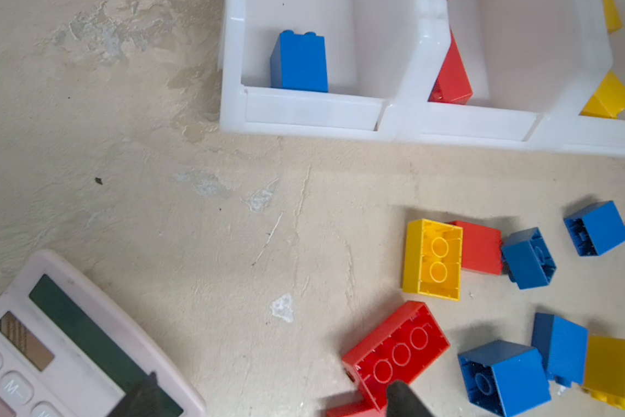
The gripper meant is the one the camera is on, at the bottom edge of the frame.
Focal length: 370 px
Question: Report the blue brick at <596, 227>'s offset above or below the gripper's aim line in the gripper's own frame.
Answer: 0.069 m down.

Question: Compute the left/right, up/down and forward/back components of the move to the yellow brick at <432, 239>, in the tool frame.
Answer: 0.115 m to the right, 0.056 m down, 0.157 m forward.

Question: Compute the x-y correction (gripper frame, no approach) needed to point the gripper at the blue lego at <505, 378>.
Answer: 0.154 m to the right, 0.121 m down.

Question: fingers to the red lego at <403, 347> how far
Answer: 0.177 m.

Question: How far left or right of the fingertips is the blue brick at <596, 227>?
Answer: 0.265 m to the right.

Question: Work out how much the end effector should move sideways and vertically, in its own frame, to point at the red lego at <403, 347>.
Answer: 0.088 m to the right, 0.106 m down.

